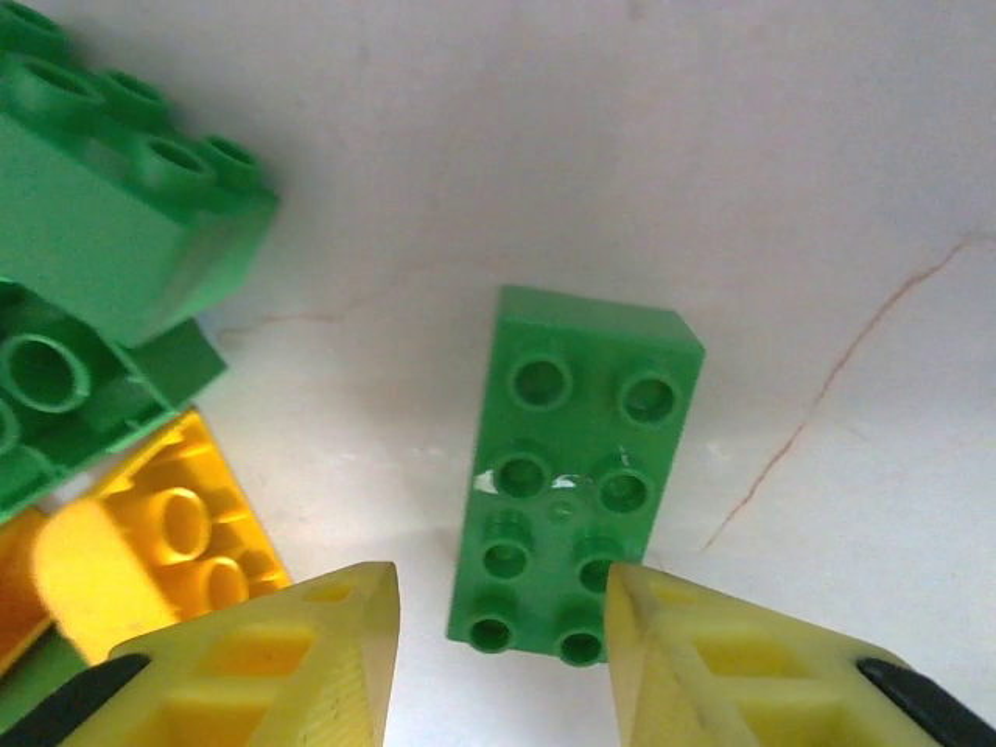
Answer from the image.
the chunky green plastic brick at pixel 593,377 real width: 3 cm
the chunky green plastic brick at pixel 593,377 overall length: 6 cm
